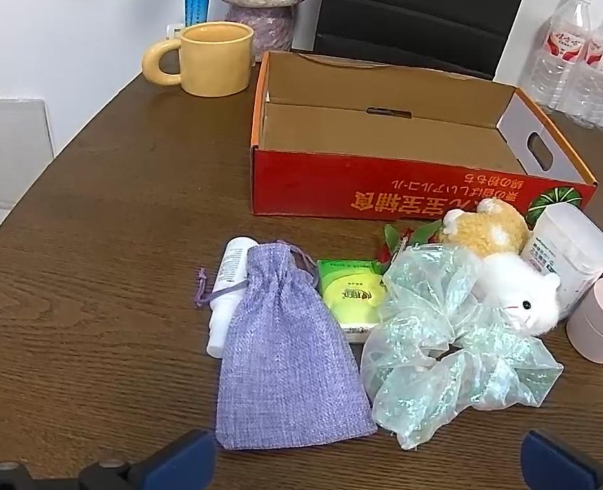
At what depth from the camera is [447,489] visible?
0.26 meters

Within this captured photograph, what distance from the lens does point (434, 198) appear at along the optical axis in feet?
1.37

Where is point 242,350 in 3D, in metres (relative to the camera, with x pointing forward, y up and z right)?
(0.294, -0.065, -0.038)

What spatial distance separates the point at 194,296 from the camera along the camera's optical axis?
1.170 ft

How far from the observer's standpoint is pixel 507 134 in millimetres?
585

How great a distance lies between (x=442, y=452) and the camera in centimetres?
27.8

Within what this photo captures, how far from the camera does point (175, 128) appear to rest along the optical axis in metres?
0.54

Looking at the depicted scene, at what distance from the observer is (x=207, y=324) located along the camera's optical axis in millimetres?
339

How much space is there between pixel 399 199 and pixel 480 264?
121mm

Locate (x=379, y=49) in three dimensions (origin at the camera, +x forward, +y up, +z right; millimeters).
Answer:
(628, 275, 100)

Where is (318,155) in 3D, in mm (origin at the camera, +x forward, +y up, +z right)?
(383, 72, 12)

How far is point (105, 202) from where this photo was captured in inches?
17.02

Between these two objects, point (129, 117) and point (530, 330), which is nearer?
point (530, 330)

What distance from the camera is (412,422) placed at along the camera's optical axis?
0.835 feet

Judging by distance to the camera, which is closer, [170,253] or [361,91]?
[170,253]

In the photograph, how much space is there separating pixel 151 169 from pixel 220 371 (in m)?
0.26

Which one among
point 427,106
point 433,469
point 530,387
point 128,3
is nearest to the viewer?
point 433,469

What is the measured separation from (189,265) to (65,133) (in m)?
0.78

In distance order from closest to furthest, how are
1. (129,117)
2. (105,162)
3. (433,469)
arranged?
(433,469)
(105,162)
(129,117)

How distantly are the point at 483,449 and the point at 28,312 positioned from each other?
1.150ft

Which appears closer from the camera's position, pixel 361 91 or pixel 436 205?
pixel 436 205

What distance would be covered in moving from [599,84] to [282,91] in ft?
1.66

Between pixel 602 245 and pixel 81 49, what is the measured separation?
3.032 feet
